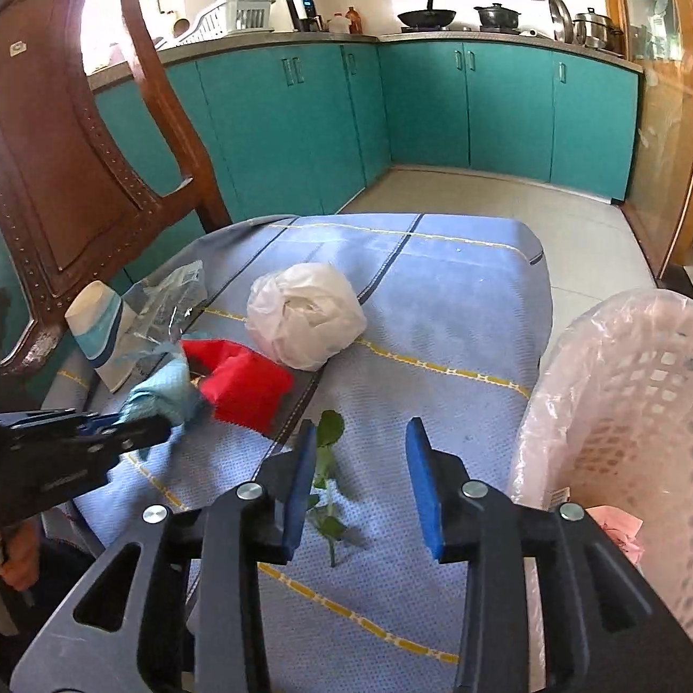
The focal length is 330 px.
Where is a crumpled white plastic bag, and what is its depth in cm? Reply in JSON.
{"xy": [305, 315], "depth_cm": 19.2}
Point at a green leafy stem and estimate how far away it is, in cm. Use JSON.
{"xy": [329, 469], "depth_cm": 17.3}
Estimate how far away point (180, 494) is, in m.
0.172
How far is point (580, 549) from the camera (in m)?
0.049
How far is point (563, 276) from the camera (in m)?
0.913
